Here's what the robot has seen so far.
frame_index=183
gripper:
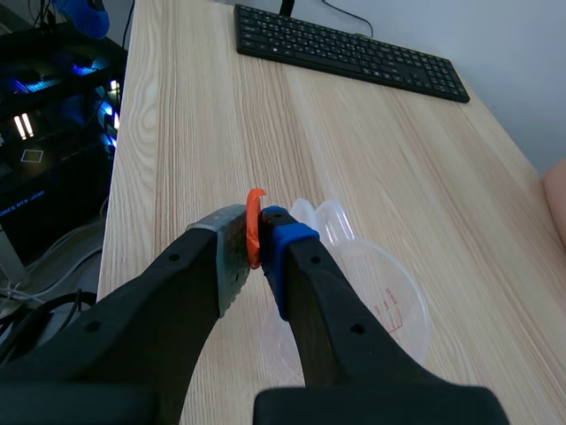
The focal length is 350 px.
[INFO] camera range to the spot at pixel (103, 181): 103.4cm
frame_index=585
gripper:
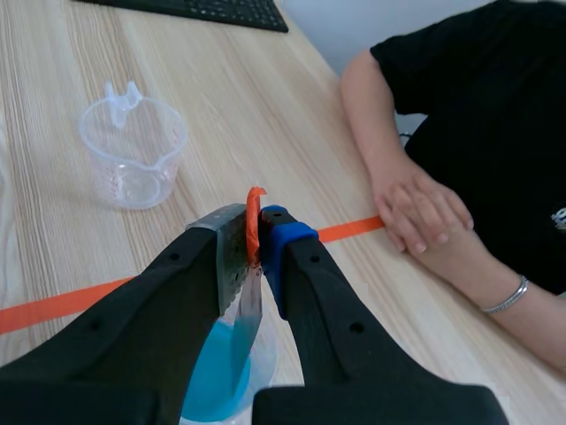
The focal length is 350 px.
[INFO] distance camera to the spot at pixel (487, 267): 42.8cm
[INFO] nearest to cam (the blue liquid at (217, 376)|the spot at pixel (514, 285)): the blue liquid at (217, 376)
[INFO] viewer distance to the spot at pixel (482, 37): 50.9cm
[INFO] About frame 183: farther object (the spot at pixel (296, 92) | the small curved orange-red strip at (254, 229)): the spot at pixel (296, 92)
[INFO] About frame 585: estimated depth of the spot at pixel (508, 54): 49.3cm
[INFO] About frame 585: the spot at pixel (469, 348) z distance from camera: 40.6cm
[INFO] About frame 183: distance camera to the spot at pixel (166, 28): 46.5cm
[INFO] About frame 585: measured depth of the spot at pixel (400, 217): 44.6cm
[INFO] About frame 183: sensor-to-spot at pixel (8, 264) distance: 77.6cm
